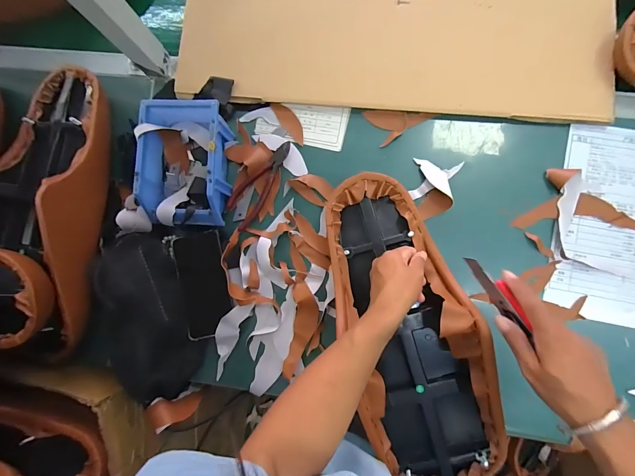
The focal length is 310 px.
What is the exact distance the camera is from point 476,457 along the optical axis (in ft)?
1.404

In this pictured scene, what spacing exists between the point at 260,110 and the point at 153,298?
345 millimetres

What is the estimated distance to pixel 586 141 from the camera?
1.585 ft

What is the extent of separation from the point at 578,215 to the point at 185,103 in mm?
631

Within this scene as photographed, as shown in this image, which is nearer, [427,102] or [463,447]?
[463,447]

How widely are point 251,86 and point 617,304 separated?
66.9 centimetres

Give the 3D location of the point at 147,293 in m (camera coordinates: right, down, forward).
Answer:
(-0.253, 0.083, 0.462)

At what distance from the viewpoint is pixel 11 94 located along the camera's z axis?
0.635 meters

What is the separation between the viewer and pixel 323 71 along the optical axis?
0.528 meters

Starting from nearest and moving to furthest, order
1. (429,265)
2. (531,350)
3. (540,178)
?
(531,350)
(429,265)
(540,178)

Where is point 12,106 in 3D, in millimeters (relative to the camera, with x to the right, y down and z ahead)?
(-619, -266, 632)

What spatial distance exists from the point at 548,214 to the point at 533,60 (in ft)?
0.801

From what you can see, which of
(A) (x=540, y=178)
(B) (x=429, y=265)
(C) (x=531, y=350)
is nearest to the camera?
(C) (x=531, y=350)

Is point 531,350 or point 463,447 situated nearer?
point 531,350

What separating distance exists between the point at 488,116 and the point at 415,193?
0.167 meters

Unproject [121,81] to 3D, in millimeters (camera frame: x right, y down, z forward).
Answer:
(-372, -296, 588)

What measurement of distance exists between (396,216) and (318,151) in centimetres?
17.0

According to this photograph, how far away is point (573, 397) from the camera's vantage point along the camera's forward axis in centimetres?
27.8

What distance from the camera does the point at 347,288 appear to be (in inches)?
17.44

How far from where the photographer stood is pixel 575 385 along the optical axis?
0.282 meters

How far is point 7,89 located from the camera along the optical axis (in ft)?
2.112

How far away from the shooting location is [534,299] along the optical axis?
32.2cm
